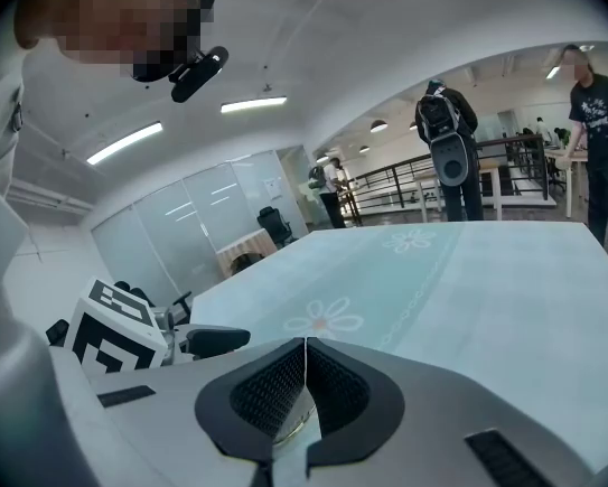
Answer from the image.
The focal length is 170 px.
depth of the spot at pixel column 220, row 136
[A] 3.6 ft
[B] 6.1 ft
[C] 10.2 ft

[C]

i need the depth for the spot at pixel column 371, row 137
[A] 15.5 ft
[B] 8.7 ft

[A]

With the spot at pixel column 321, row 291 as zero, what's the depth of the spot at pixel column 234, row 222?
[A] 9.7 ft
[B] 15.8 ft

[A]

Which sits further from the lens, the spot at pixel column 270, row 180 or the spot at pixel column 212, row 272?
[A] the spot at pixel column 212, row 272
[B] the spot at pixel column 270, row 180

[B]

Please tell me the depth of the spot at pixel column 405, row 273 as seen from the camera.
[A] 1.1 ft
[B] 1.9 ft

[A]

The spot at pixel column 371, row 137 to the spot at pixel column 234, row 222, how far?
[A] 15.8 ft
[B] 7.2 ft
[C] 10.7 ft

[A]

How far is it from the spot at pixel column 270, row 180 over to the spot at pixel column 321, row 291?
[A] 2.8 ft
[B] 12.3 ft
[C] 4.6 ft
[D] 7.5 ft

[B]

